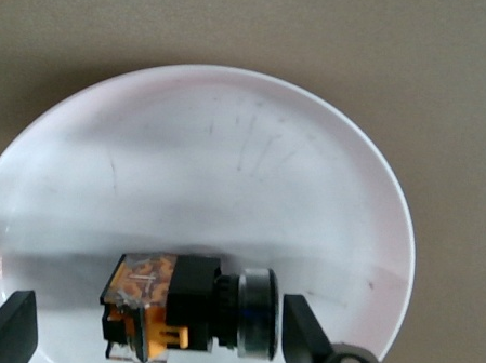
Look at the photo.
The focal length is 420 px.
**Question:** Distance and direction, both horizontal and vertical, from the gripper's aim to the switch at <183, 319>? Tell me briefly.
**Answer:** Shift it 0.3 inches to the right and 0.0 inches down.

